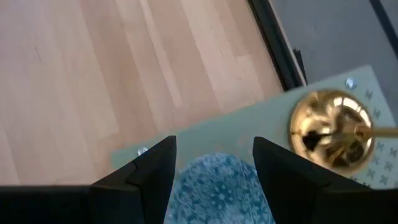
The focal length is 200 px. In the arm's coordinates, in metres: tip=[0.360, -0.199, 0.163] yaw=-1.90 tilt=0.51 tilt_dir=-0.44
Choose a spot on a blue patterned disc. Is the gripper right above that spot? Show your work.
Blue patterned disc: pixel (214, 183)
Where the gripper would land: (209, 144)
Gap right in the picture ≈ -0.002 m
Gap up in the picture ≈ -0.020 m
Picture right, in the arm's axes = (cos(yaw), sin(yaw)) = (cos(-1.90), sin(-1.90)) = (-0.323, -0.946)
Picture up, in the arm's axes = (-sin(yaw), cos(yaw)) = (0.946, -0.323)
Move = gap right × picture right + gap up × picture up = -0.002 × (-0.323, -0.946) + (-0.020) × (0.946, -0.323) = (-0.018, 0.008) m
Goal = tip + move = (0.360, -0.199) + (-0.018, 0.008) = (0.342, -0.191) m
Distance to move = √((-0.018)² + 0.008²) = 0.01970 m
Lined up (within 0.02 m)? 0.01970 < 0.02, so yes
